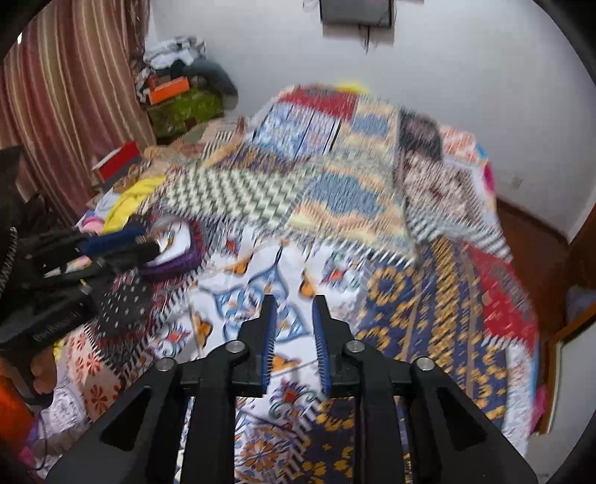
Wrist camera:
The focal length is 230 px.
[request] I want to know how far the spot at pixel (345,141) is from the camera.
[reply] ~54.7 cm
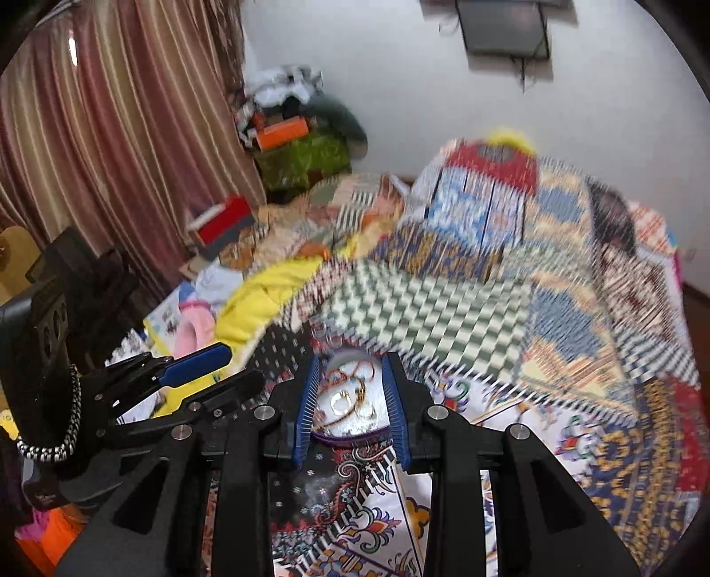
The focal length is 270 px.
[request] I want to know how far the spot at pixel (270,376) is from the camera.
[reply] ~33.5 cm
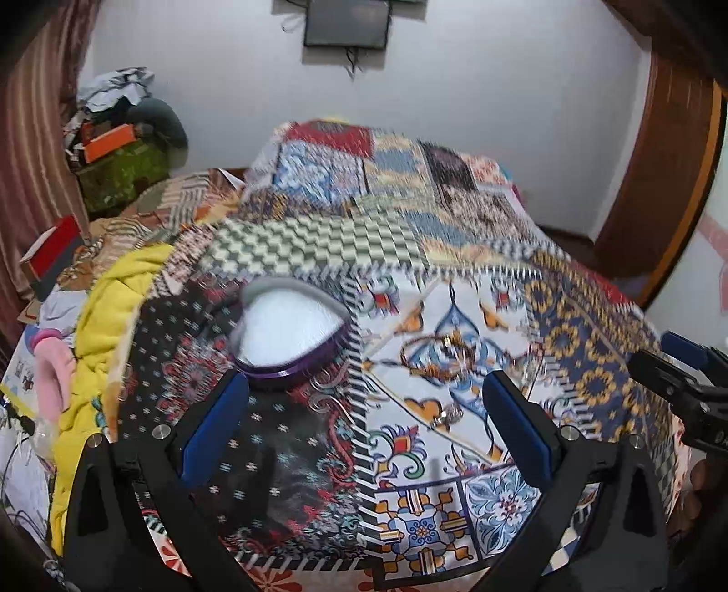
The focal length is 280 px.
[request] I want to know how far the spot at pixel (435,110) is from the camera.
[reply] ~122.3 cm
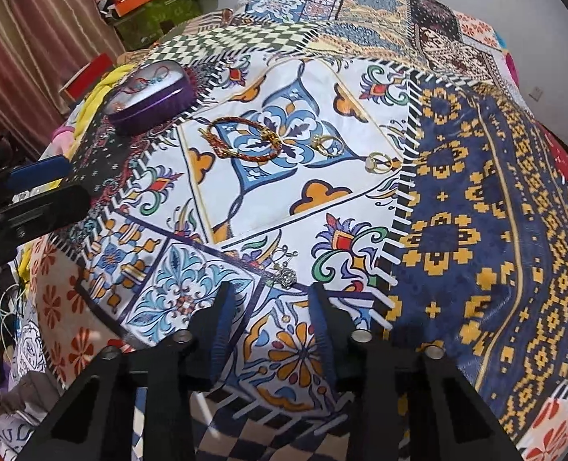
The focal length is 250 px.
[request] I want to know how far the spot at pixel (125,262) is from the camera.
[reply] ~13.8 cm
